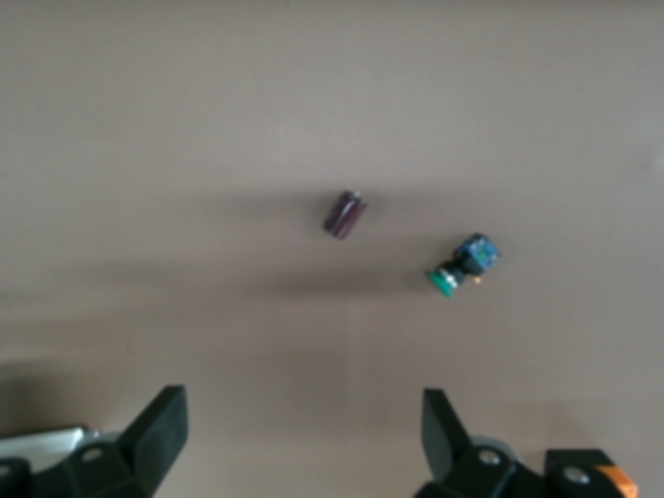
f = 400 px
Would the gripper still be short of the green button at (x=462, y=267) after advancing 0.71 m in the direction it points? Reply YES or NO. NO.
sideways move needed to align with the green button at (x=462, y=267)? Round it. 0.16 m to the right.
